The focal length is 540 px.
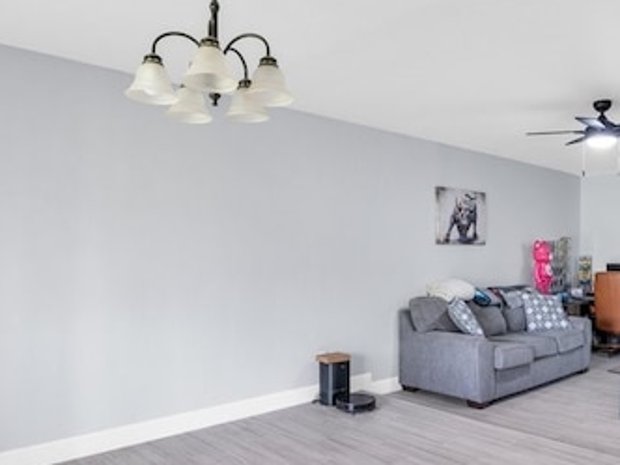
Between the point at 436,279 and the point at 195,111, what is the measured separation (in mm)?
3793

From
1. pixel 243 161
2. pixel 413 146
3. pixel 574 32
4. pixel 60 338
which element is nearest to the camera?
pixel 574 32

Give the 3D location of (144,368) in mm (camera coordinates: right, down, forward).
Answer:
(-1079, 908, 3636)

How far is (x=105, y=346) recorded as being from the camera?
11.4ft

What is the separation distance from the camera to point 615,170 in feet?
22.9

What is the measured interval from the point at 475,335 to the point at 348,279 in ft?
4.00

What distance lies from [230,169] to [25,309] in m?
1.62

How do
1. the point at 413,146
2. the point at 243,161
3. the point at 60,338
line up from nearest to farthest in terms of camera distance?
1. the point at 60,338
2. the point at 243,161
3. the point at 413,146

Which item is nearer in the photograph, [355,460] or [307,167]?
[355,460]

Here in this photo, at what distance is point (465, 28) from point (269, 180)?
197 cm

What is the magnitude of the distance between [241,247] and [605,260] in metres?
5.67

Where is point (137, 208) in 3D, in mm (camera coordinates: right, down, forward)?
(-1110, -152, 3631)

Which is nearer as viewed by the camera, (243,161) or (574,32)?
(574,32)

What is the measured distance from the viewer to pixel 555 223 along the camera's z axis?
716 cm

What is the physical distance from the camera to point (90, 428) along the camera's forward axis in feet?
11.2

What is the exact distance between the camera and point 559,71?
3.36 meters

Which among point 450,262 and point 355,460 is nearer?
point 355,460

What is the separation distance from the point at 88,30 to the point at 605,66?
2.99 m

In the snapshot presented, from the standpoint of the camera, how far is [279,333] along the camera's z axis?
4314 millimetres

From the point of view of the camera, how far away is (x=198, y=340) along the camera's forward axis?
3.88 metres

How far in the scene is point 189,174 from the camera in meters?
3.87

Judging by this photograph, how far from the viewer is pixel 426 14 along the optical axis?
2.64 m

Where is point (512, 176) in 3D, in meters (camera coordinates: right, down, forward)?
(2.51, -0.68, 6.49)
